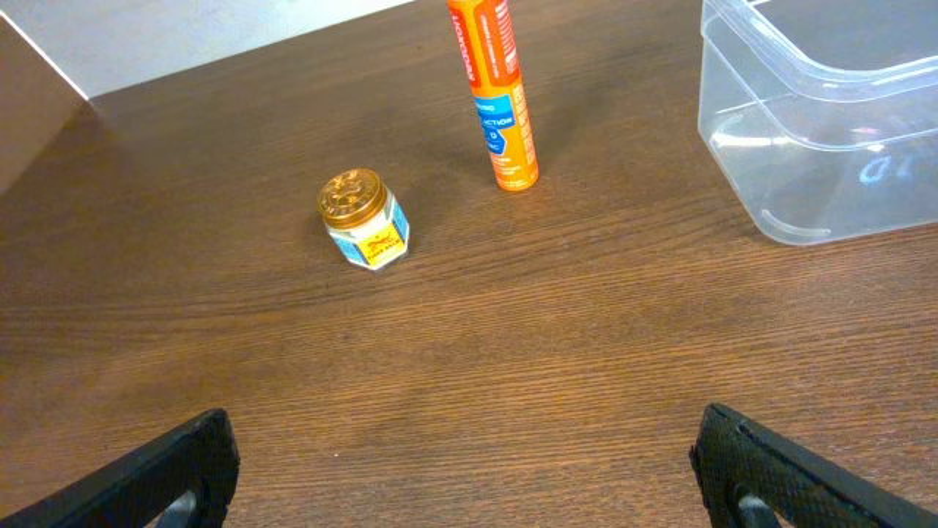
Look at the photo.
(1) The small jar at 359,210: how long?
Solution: 0.059 m.
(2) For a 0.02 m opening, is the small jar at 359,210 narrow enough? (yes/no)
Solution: No.
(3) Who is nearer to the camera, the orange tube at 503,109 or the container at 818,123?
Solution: The container.
